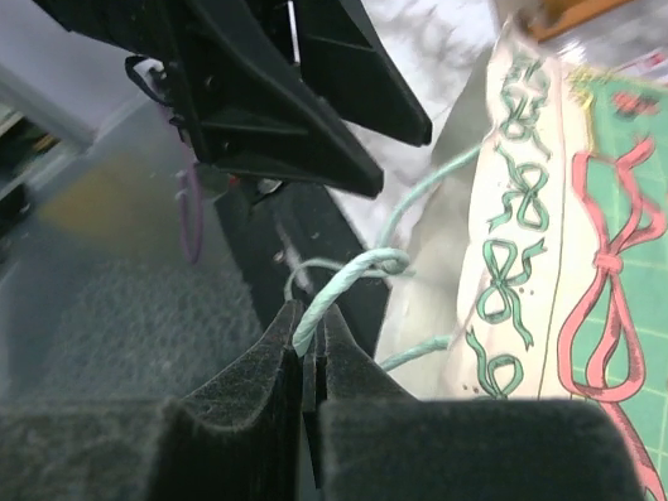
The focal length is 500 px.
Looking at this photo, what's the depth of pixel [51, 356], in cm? 61.2 cm.
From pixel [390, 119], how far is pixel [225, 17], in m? 0.086 m.
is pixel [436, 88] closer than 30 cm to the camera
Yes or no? No.
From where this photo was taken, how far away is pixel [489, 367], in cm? 14.3 cm.
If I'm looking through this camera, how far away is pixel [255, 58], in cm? 18.1 cm.
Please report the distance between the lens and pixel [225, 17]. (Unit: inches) 6.9 in.
